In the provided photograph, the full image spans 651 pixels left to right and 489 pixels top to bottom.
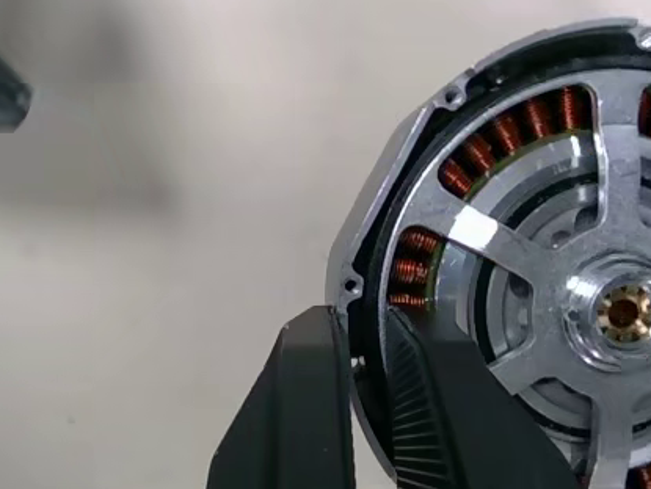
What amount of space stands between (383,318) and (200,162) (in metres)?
0.087

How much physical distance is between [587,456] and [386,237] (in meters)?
0.048

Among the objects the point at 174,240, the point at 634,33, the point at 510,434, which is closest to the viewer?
the point at 510,434

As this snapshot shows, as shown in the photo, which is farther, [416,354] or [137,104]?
[137,104]

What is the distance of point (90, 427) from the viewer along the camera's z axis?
135 millimetres

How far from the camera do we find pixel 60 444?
133mm

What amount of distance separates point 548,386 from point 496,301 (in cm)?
1.6

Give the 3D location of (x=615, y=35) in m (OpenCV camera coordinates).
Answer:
(0.043, -0.031, 0.095)

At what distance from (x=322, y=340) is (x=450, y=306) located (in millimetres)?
29

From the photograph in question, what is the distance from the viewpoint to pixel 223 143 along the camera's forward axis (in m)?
0.167

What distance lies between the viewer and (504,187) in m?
0.098

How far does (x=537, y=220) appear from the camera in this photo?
100 mm

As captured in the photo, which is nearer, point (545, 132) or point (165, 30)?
point (545, 132)

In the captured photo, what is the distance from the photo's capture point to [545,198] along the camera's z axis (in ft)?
0.326

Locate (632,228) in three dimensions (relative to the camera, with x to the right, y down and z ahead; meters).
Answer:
(0.047, -0.002, 0.097)

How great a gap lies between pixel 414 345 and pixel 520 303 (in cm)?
3.0

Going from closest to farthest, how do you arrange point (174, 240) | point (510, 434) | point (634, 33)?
point (510, 434)
point (634, 33)
point (174, 240)

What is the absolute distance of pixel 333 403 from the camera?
0.068 m

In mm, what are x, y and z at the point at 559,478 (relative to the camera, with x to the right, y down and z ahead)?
(23, 23, 62)

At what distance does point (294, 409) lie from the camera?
0.067m

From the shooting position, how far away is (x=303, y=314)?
8.4 centimetres

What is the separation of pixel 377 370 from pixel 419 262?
0.018m

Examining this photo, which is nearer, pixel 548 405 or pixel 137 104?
pixel 548 405
